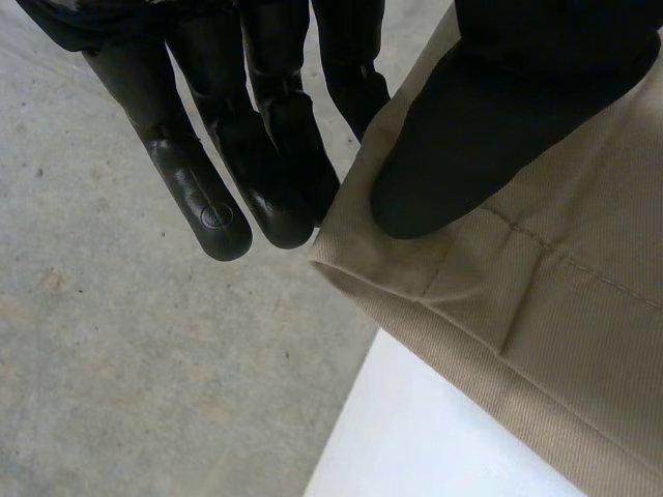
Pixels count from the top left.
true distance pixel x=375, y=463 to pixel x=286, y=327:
21.1cm
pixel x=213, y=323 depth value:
53.6cm
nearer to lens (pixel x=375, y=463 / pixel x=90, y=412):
pixel x=375, y=463
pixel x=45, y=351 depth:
50.1cm
